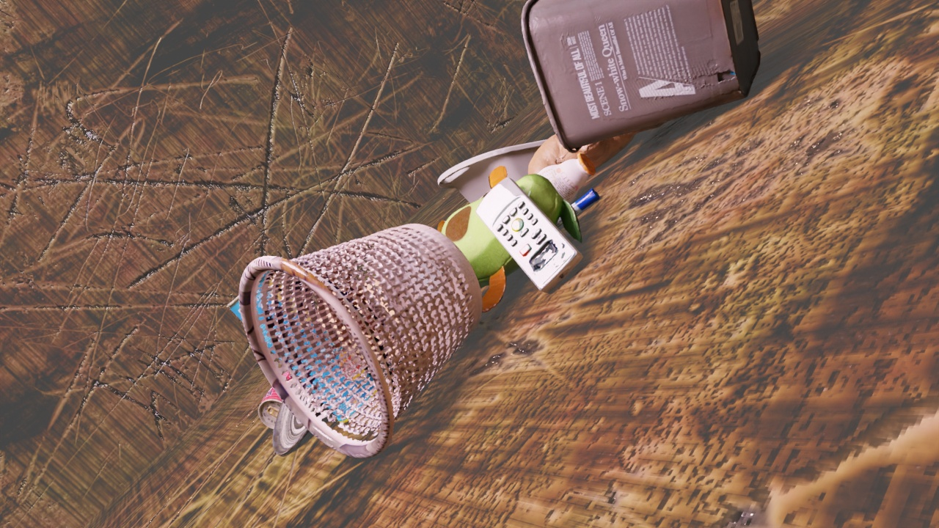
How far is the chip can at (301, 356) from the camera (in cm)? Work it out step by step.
Edge pixels: (265, 257), (366, 435)
True size across the view ≈ 26.2 cm
Size in pixels = sqrt((366 - 265)^2 + (435 - 257)^2) = 205 px
Focal length ≈ 670 px
Depth = focal length * true size / size in pixels = 670 * 26.2 / 205 = 85.6 cm
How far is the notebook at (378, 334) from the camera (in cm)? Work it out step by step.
Edge pixels: (323, 270), (414, 382)
True size across the view ≈ 20.4 cm
Size in pixels = sqrt((414 - 323)^2 + (382 - 270)^2) = 144 px
Depth = focal length * true size / size in pixels = 670 * 20.4 / 144 = 94.9 cm
